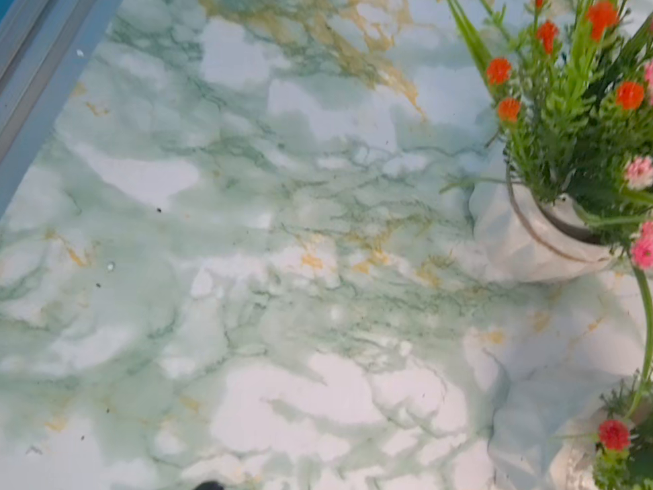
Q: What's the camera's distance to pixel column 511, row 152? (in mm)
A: 170 millimetres
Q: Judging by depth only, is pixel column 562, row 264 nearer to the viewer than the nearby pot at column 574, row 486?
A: Nope
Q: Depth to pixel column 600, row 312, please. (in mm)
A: 270 millimetres
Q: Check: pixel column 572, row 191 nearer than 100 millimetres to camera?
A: Nope
